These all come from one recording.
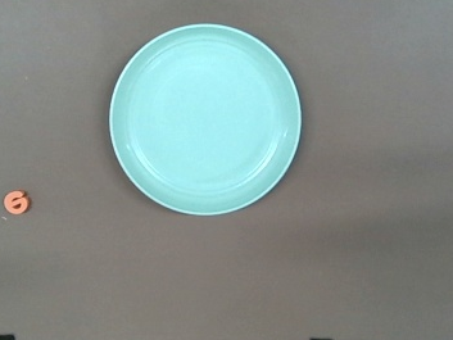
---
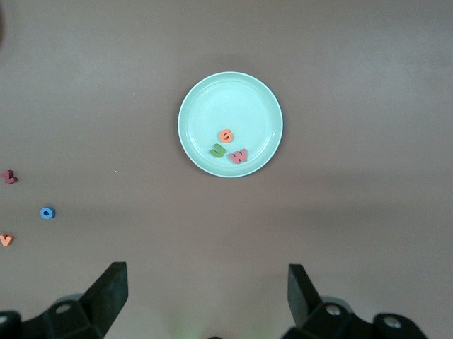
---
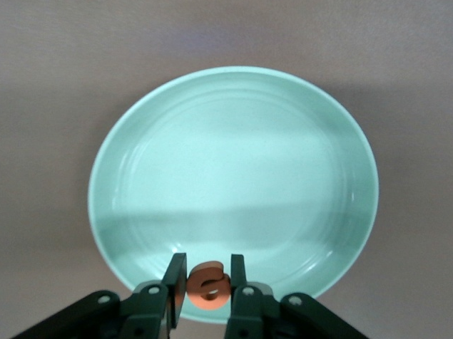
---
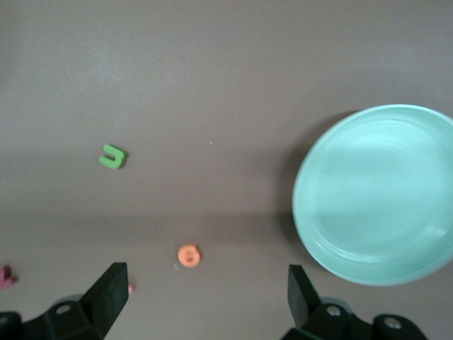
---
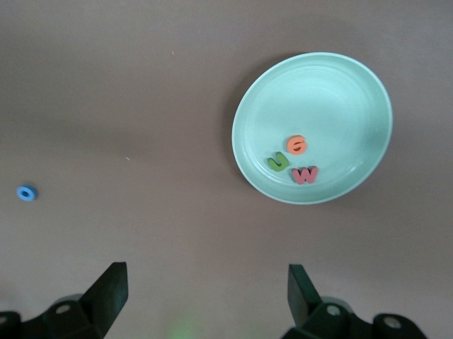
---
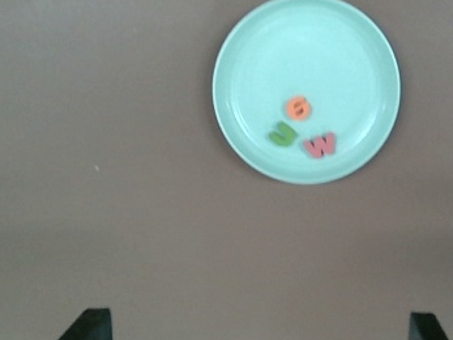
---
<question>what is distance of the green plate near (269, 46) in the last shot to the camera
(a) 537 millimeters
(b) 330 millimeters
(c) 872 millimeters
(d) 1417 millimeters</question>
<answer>a</answer>
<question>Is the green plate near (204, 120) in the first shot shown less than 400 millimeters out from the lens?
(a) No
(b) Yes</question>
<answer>a</answer>
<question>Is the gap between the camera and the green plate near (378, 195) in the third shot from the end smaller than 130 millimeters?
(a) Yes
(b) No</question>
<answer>b</answer>
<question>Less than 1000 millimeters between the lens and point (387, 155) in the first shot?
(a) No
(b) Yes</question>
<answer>b</answer>
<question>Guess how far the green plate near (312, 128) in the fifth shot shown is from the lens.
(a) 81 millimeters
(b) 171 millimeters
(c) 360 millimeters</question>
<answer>c</answer>
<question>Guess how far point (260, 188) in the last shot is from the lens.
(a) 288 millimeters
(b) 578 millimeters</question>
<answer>b</answer>
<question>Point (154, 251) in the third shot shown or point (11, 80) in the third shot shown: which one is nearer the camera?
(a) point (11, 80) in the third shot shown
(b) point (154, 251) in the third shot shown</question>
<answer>a</answer>
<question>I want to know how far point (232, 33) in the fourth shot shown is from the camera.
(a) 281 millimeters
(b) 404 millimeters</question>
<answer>a</answer>
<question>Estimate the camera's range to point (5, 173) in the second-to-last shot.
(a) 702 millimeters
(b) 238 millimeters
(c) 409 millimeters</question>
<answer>c</answer>
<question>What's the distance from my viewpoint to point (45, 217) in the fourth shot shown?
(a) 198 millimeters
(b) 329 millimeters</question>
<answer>b</answer>
